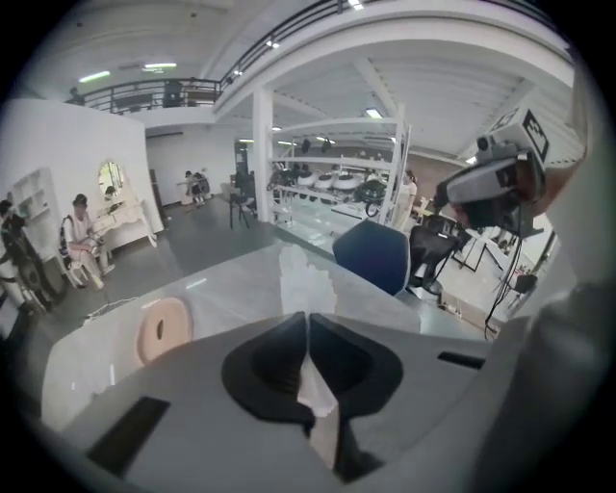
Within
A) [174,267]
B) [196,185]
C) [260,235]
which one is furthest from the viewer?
[196,185]

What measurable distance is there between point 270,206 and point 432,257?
8.634 ft

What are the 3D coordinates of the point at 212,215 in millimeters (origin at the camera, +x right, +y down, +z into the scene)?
(-2314, -705, 3129)

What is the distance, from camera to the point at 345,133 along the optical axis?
1.768 meters

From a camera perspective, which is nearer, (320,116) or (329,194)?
(329,194)

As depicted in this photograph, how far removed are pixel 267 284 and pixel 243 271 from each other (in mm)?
120

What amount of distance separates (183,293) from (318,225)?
1929 millimetres

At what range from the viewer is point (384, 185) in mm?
1440

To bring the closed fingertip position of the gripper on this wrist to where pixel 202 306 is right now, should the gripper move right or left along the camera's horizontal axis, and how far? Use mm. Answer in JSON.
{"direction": "left", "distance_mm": 313}

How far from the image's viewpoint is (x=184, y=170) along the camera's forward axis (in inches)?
142.65

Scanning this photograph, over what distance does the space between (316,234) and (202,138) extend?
5.107 m

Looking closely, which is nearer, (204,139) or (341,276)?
(341,276)

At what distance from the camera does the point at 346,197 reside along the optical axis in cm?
157.3

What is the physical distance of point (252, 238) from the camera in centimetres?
226.8

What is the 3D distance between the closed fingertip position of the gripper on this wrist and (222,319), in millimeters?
350

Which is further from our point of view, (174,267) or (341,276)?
(174,267)

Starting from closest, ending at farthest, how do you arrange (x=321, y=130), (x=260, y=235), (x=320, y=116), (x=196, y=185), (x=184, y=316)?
(x=184, y=316)
(x=321, y=130)
(x=260, y=235)
(x=320, y=116)
(x=196, y=185)

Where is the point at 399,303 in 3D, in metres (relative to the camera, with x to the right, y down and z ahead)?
(0.293, 0.190, 0.396)

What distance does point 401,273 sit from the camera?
0.607m

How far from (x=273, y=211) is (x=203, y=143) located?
4.088m

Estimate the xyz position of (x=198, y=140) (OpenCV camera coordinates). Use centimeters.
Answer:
(-361.0, -346.6, 352.2)

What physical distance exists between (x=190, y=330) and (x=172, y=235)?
2975 mm

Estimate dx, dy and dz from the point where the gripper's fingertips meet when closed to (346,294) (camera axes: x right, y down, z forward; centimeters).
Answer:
(11.7, 10.6, 32.8)

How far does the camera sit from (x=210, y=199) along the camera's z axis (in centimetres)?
448.1

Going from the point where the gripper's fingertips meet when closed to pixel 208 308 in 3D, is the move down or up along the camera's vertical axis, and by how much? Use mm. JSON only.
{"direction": "down", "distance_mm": 131}

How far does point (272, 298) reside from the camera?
16.18 inches

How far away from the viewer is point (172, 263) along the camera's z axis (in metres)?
1.545
